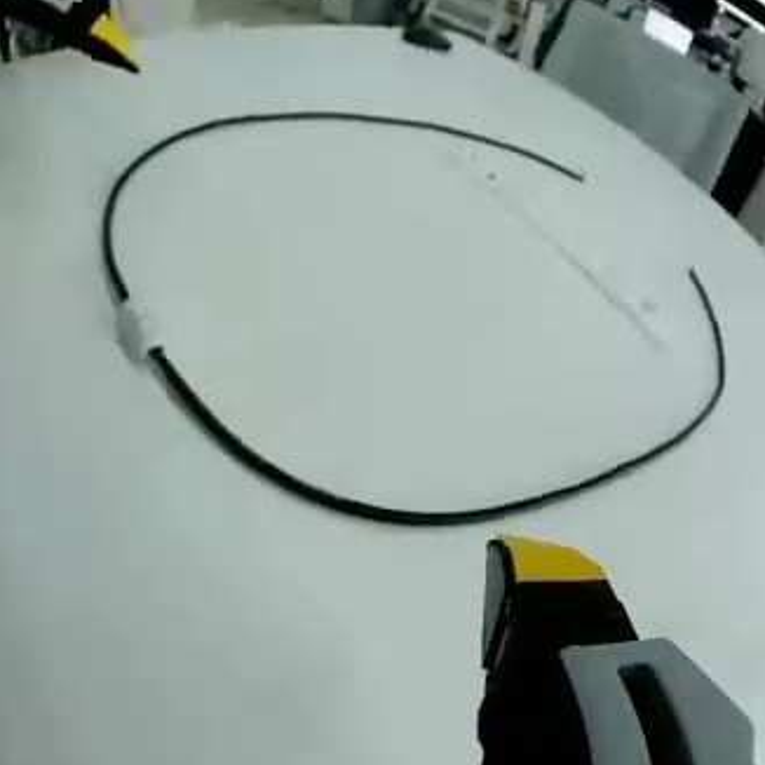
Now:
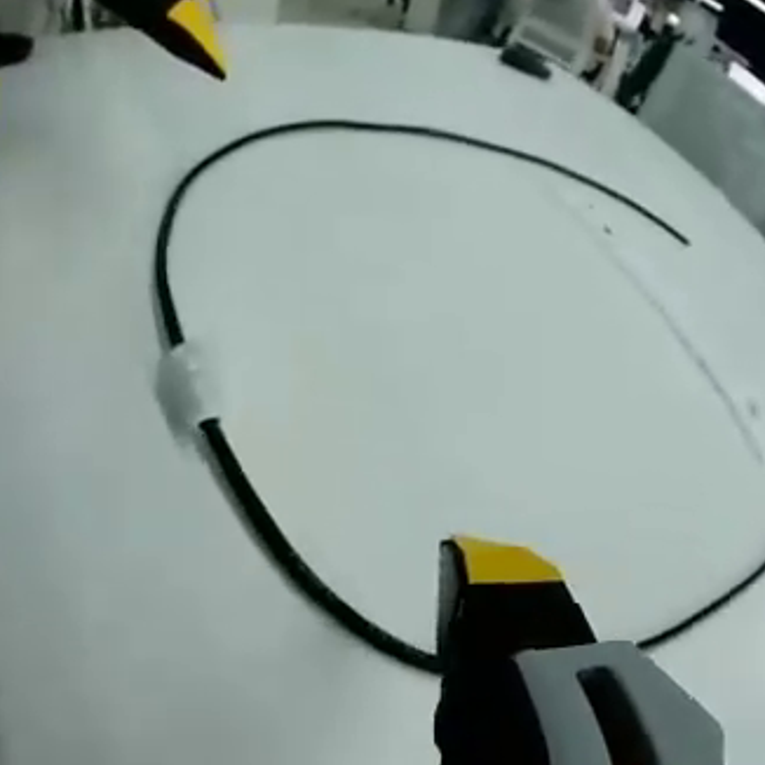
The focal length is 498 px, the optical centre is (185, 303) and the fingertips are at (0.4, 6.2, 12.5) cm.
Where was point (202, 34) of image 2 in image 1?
[122, 46]
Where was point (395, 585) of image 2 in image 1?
[328, 460]
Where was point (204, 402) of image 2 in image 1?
[150, 336]
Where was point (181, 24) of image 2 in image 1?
[103, 39]
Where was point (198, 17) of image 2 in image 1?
[117, 33]
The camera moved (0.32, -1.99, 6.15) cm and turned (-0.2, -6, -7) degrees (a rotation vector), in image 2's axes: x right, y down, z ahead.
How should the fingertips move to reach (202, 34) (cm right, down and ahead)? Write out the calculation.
Same point in image 1: (122, 46)
Lens distortion: too large to triangulate
Depth by eye: about 23.5 cm
Right of the camera: about 0.9 cm
Down from the camera: about -14.2 cm
From the fingertips = (right, down, depth) - fingertips = (0.9, -14.2, 23.5) - (0.4, 6.2, 12.5) = (0.5, -20.4, 11.0) cm
Is that point where the fingertips would close? no
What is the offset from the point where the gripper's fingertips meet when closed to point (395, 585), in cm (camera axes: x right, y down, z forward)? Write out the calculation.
Same point in image 1: (328, 460)
Lens distortion: too large to triangulate
Depth by eye: about 14.0 cm
Right of the camera: about 7.2 cm
Down from the camera: about 9.7 cm
From the fingertips = (right, down, depth) - fingertips = (7.2, 9.7, 14.0) - (0.4, 6.2, 12.5) = (6.8, 3.5, 1.5) cm
Is that point where the fingertips would close? no
